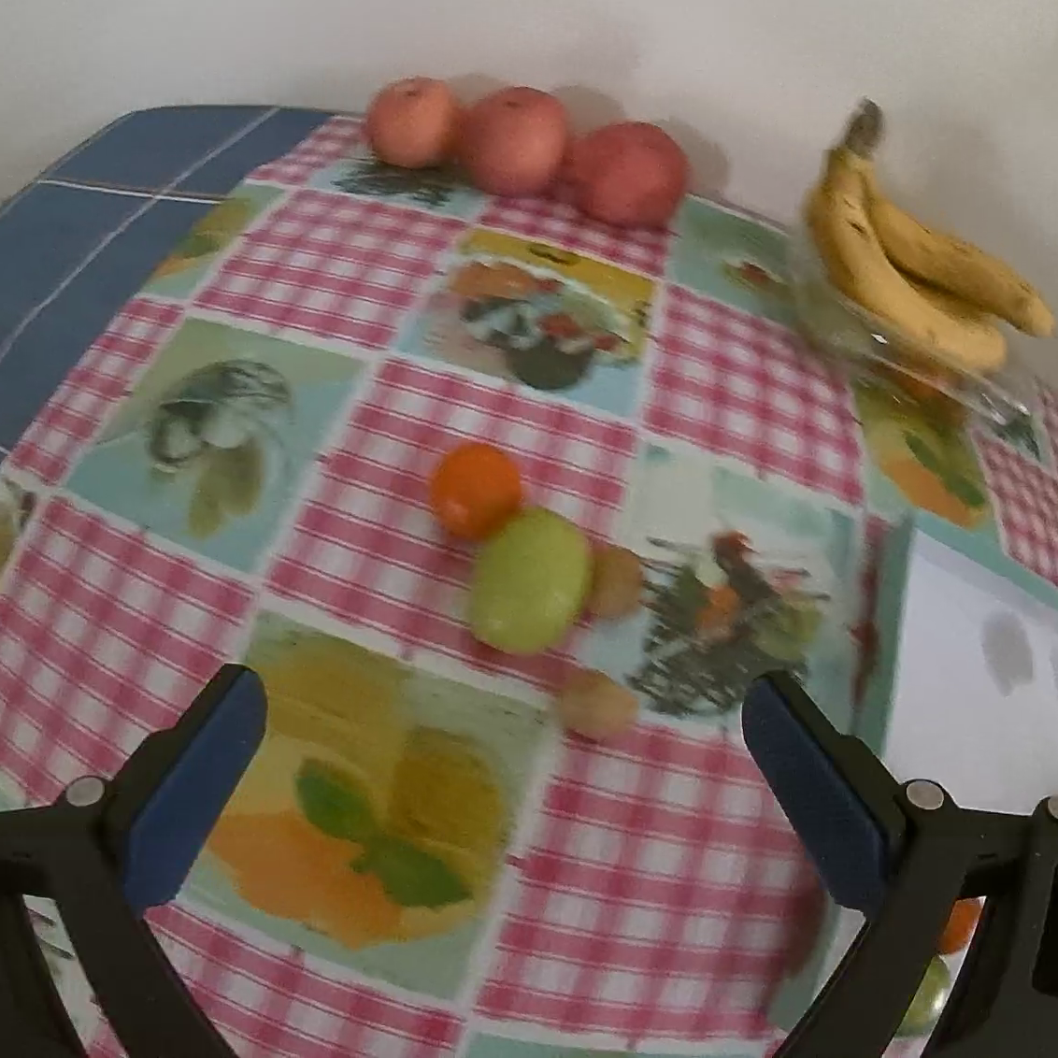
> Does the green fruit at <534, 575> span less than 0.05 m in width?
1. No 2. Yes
2
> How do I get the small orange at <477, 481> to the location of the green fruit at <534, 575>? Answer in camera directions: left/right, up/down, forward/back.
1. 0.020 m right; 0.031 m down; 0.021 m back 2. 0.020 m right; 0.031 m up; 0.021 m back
1
